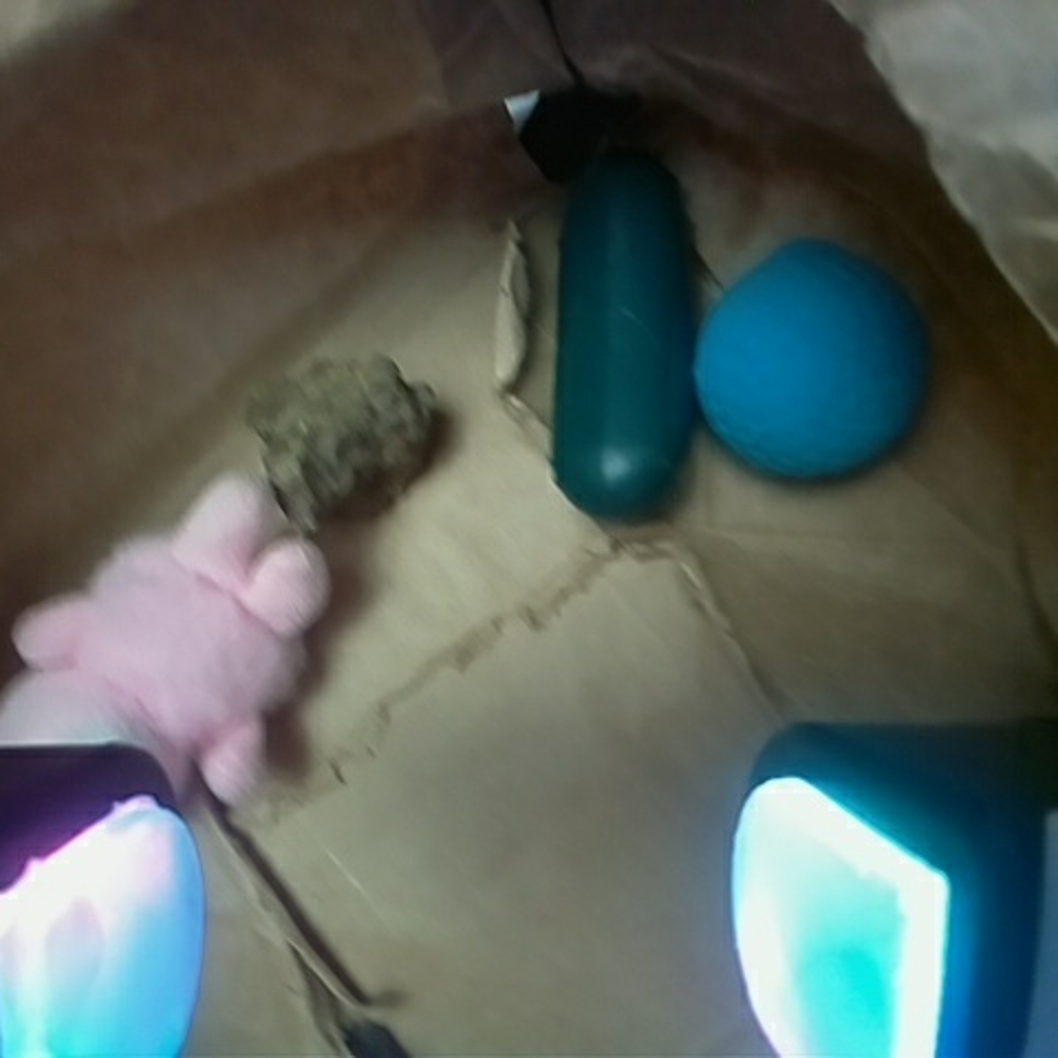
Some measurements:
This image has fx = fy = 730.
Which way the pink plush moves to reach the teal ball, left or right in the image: right.
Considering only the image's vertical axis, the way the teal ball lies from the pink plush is up.
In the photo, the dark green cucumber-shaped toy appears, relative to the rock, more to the right.
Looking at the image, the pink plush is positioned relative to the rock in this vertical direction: down.
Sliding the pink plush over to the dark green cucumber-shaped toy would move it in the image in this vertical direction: up.
